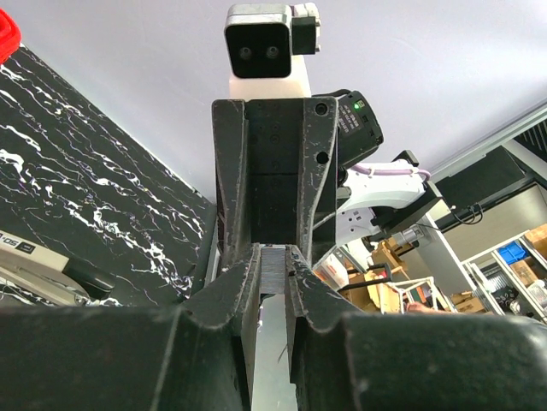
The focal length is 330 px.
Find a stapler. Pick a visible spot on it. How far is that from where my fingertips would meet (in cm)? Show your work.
Where the fingertips would meet: pixel (270, 252), depth ≈ 14.9 cm
Stapler: pixel (63, 280), depth ≈ 39.8 cm
Forward = object depth − fingertip depth = 39.8 − 14.9 = 24.9 cm
Right of the fingertips ≈ -25.3 cm
Down from the fingertips ≈ 6.7 cm
Total distance = √(forward² + right² + down²) = √(24.9² + (-25.3)² + 6.7²) = 36.1 cm
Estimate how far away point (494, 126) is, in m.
0.810
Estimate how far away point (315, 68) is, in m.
0.699
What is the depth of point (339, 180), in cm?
35.7
